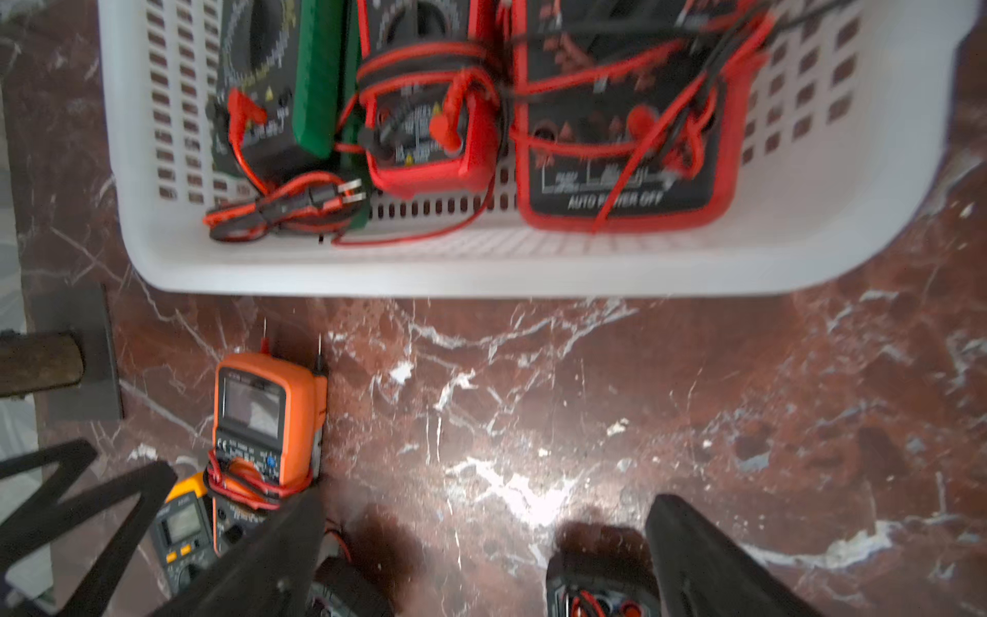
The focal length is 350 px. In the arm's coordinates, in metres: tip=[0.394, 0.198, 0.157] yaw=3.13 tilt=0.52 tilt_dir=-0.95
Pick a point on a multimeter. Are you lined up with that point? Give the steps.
Multimeter: at (183, 521)
Going straight down, the gripper lands at: (554, 379)
Gap right in the image ≈ -0.326 m
Gap up in the image ≈ -0.141 m
Image right, in the arm's axes = (cos(yaw), sin(yaw)) = (cos(3.13), sin(3.13)) = (-1.000, 0.012)
Image up, in the arm's axes = (-sin(yaw), cos(yaw)) = (-0.012, -1.000)
Move = gap right · image right + gap up · image up = -0.326 · (-1.000, 0.012) + (-0.141) · (-0.012, -1.000) = (0.328, 0.137) m
Goal = tip + move = (0.394, 0.198) + (0.328, 0.137) = (0.722, 0.335) m
Length of the move = √(0.328² + 0.137²) = 0.355 m
Lined up (within 0.02 m)? 0.355 ≥ 0.02, so no
